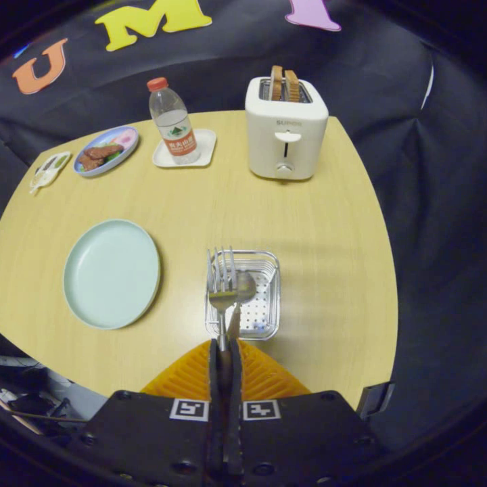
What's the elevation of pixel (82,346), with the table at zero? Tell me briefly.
Relative to the table, the height of pixel (82,346) is 0.0 centimeters.
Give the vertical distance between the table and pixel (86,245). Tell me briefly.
Pixel (86,245) is 1.5 centimeters above the table.
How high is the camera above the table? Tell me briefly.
The lens's height over the table is 32.2 centimeters.
